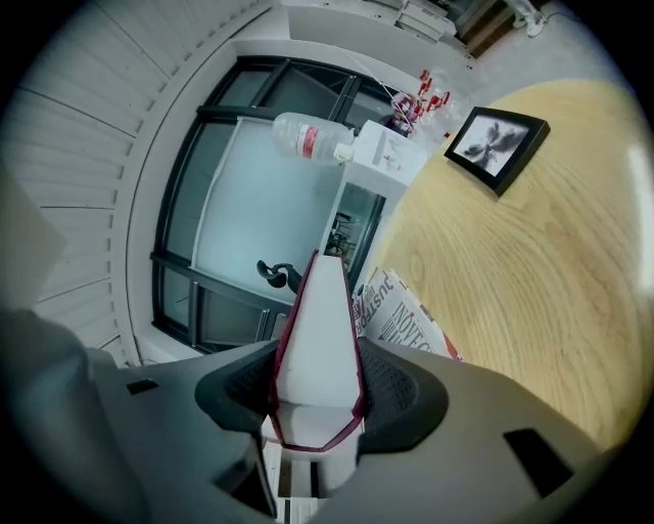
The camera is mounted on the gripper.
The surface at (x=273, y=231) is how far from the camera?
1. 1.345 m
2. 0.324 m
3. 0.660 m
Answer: 1.
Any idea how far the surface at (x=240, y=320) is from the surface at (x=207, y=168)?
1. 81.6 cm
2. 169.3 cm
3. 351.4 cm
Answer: 2.
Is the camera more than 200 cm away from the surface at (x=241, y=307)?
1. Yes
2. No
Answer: 2.
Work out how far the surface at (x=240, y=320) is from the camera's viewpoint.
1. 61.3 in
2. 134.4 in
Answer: 1.
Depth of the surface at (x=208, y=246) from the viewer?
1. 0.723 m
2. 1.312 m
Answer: 2.
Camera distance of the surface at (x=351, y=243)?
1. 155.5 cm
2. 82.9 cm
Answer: 1.
